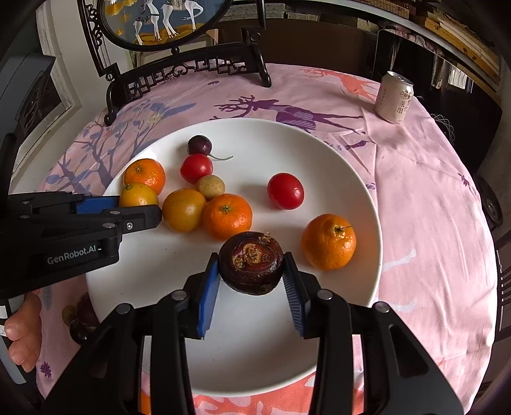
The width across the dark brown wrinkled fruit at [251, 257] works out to 1.4 inches.
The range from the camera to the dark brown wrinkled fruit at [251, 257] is 4.3 inches.
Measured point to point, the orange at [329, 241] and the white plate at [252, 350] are 3.6 inches apart.
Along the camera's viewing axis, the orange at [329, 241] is 4.7 inches out.
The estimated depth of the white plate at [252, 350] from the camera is 4.3 inches.
